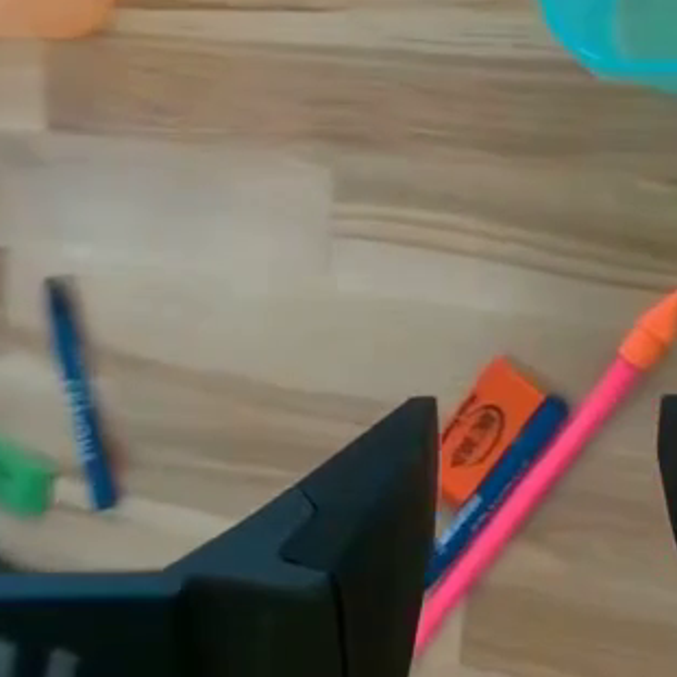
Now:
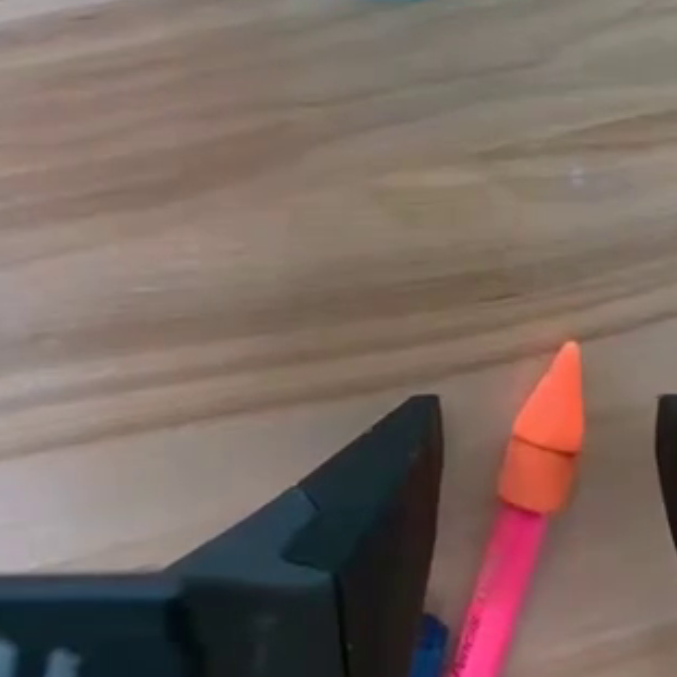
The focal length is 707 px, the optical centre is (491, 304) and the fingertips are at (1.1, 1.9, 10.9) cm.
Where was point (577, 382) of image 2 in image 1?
out of view
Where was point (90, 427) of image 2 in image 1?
[462, 247]
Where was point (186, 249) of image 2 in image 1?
[525, 180]
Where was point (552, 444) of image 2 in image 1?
[656, 336]
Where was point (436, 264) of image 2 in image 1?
[631, 228]
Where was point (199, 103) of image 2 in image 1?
[551, 114]
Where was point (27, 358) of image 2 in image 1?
[447, 206]
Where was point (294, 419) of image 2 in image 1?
[541, 278]
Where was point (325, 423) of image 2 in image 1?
[554, 285]
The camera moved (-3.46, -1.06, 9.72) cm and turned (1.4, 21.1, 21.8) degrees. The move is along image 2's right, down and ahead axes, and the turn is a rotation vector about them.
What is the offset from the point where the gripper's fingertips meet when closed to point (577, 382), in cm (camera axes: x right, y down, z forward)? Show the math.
Match in image 1: out of view, so can't triangulate
Estimated depth ≈ 10.8 cm
Right of the camera = (x − centre x) × depth ÷ focal length = (577 − 491) × 10.8 ÷ 707 = 1.3 cm
Down from the camera = (y − centre y) × depth ÷ focal length = (382 − 304) × 10.8 ÷ 707 = 1.2 cm
Offset = (right, down, depth) − fingertips = (1.3, 1.2, 10.8) − (1.1, 1.9, 10.9) = (0.2, -0.7, -0.1) cm
Between the fingers? yes
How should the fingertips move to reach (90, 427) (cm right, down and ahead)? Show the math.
Match in image 1: (462, 247)
Lens distortion: small
Corrected for the turn = (462, 247) rotated by (-1.4, -21.1, -21.8) degrees = (173, 328)
Disparity in y = 328 − 427 = -99 px
Pixels from centre = 328 − 304 = 24 px
Depth = (focal length × move down − pixels from centre × move ahead) ÷ disparity = (707 × (-1.06) − 24 × 9.72) ÷ (-99) = (-749.42 − 233.28) ÷ (-99) = -982.7 ÷ (-99) = 9.9 cm
Right of the camera = (x − centre x) × depth ÷ focal length = (90 − 491) × 9.9 ÷ 707 = -5.6 cm
Down from the camera = (y − centre y) × depth ÷ focal length = (427 − 304) × 9.9 ÷ 707 = 1.7 cm
Offset = (right, down, depth) − fingertips = (-5.6, 1.7, 9.9) − (1.1, 1.9, 10.9) = (-6.7, -0.2, -1.0) cm
Between the fingers? no
